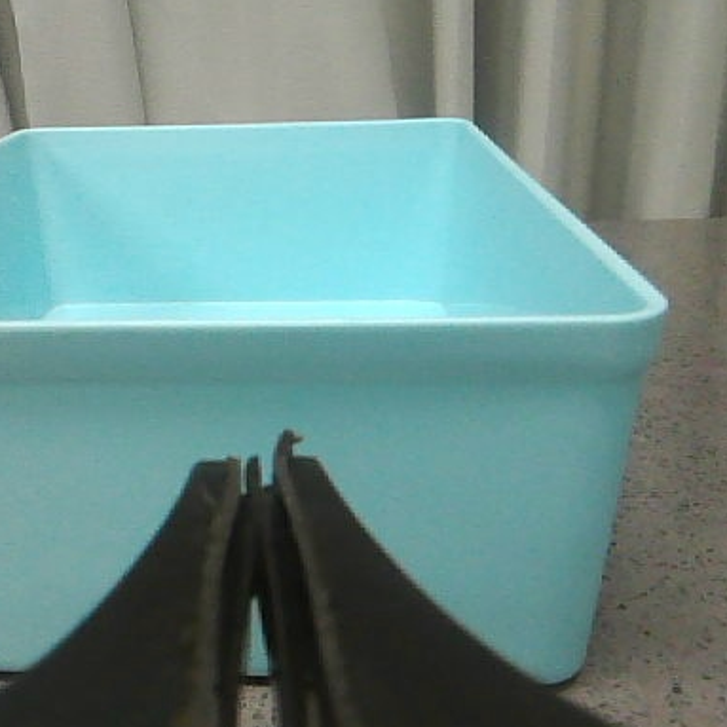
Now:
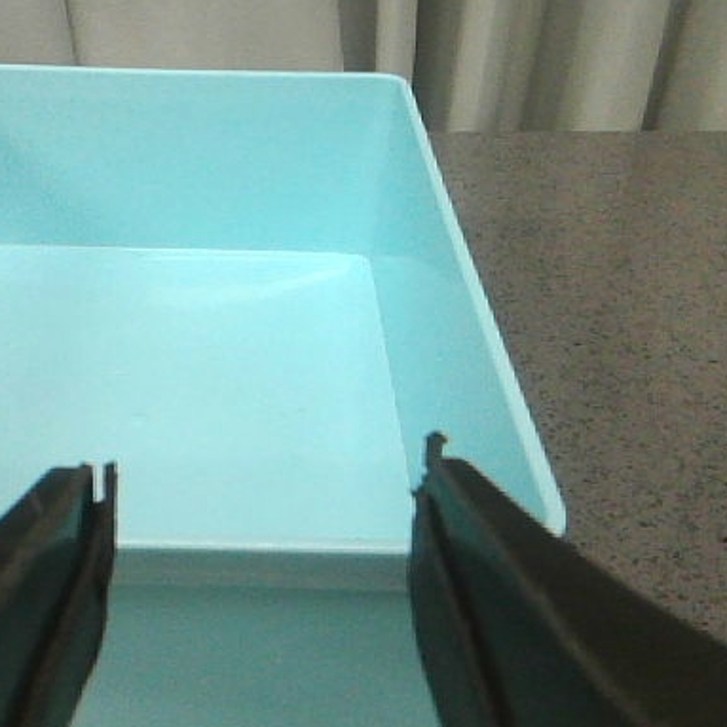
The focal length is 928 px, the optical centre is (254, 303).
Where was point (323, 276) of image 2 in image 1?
[398, 319]
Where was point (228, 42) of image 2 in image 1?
hidden
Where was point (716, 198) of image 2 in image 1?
out of view
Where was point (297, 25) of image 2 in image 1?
hidden
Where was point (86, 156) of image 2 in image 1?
[163, 210]
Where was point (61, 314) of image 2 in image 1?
hidden
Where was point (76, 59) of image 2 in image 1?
hidden
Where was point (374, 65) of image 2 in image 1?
hidden
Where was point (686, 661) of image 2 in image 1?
on the gripper
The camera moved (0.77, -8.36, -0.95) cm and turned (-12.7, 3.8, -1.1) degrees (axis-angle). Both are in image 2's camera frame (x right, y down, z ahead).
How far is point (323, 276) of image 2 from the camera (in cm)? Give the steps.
In image 1: (398, 319)
Lens distortion: small
With the camera's turn undone = (398, 319) rotated by (12.7, -3.8, 1.1) degrees = (339, 114)
Shift in y = 114 - 276 = -162 px
Pixels from centre = 114 - 303 = -189 px
Depth = (focal length * move down - pixels from centre * move ahead) / shift = (928 * (-8.36) - (-189) * (-0.95)) / (-162) = (-7758.08 - 179.55) / (-162) = -7937.63 / (-162) = 49.0 cm
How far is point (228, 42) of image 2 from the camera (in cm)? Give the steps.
In image 1: hidden, so can't triangulate
Depth by eye: about 63.5 cm
